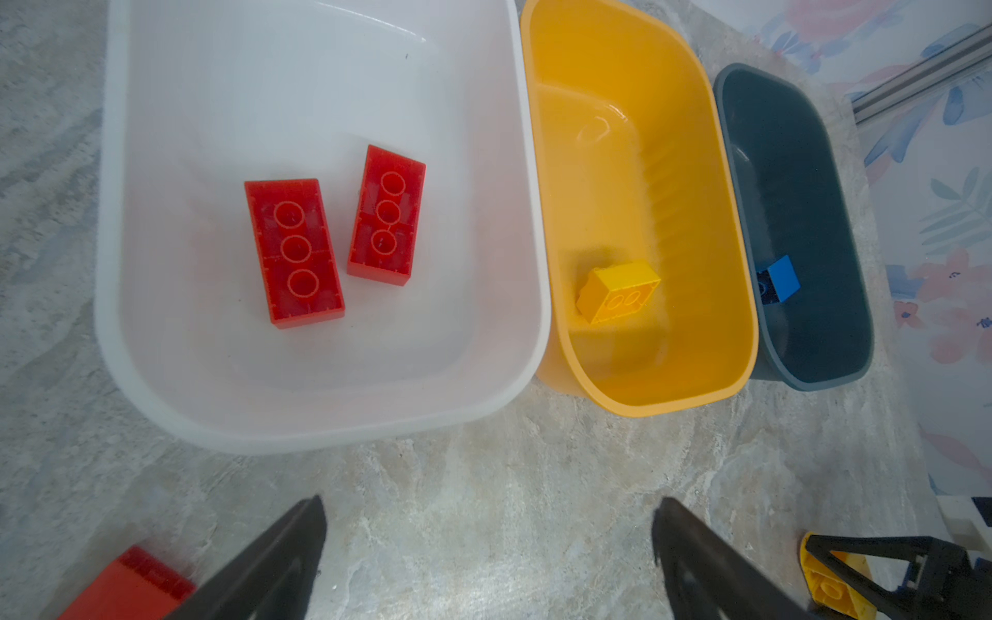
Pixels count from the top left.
(1) Which horizontal direction in the frame leads the yellow brick at (618, 289) to the white plastic tub at (252, 89)?
A) left
B) right
Solution: A
(2) For moving the yellow brick at (618, 289) to the yellow tub at (632, 160), state the direction in the image: up or down.
A) up
B) down
Solution: A
(3) Pretend the robot grabs the white plastic tub at (252, 89) and brings it to the yellow tub at (632, 160). Does the gripper carry it left or right in the frame?
A) right
B) left
Solution: A
(4) Assess: does a 20 cm forward motion of the gripper take the fingertips past the yellow tub at (632, 160)?
A) Yes
B) No
Solution: B
